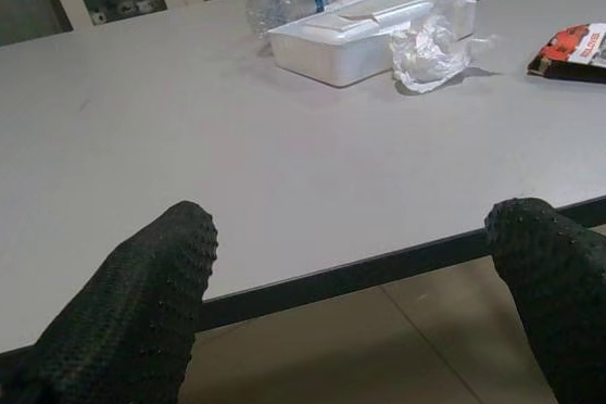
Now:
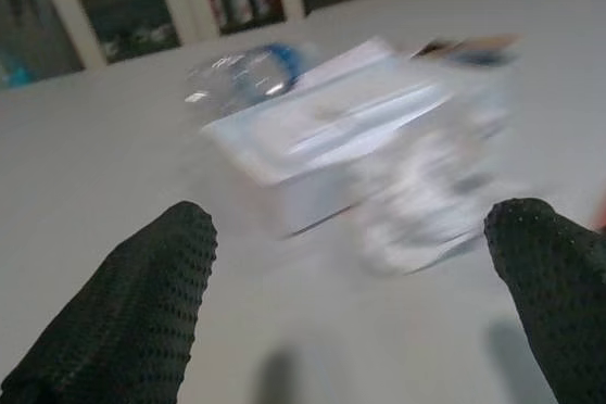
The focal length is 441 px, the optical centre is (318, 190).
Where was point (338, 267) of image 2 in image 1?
[381, 95]
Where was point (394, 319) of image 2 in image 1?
[423, 110]
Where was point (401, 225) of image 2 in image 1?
[418, 68]
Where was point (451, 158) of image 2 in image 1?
[447, 36]
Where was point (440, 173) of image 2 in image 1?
[442, 42]
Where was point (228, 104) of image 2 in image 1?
[276, 19]
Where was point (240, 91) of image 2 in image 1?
[284, 11]
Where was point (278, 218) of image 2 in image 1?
[337, 73]
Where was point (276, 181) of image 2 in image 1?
[337, 46]
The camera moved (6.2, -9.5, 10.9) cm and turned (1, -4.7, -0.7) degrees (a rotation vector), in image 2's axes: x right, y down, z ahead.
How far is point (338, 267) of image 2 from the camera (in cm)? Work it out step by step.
Same point in image 1: (381, 95)
Lens distortion: small
Corrected for the turn = (381, 95) rotated by (-1, 4.7, 0.7) degrees = (419, 103)
Disparity in y = 103 - 267 = -164 px
Pixels from centre = 103 - 190 = -87 px
Depth = (focal length * move down - pixels from centre * move ahead) / disparity = (441 * (-9.5) - (-87) * 10.9) / (-164) = (-4189.5 - (-948.3)) / (-164) = -3241.2 / (-164) = 19.8 cm
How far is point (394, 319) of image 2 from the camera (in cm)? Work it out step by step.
Same point in image 1: (423, 110)
Lens distortion: small
Corrected for the turn = (423, 110) rotated by (-1, 4.7, 0.7) degrees = (463, 118)
Disparity in y = 118 - 319 = -201 px
Pixels from centre = 118 - 190 = -72 px
Depth = (focal length * move down - pixels from centre * move ahead) / disparity = (441 * (-9.5) - (-72) * 10.9) / (-201) = (-4189.5 - (-784.8)) / (-201) = -3404.7 / (-201) = 16.9 cm
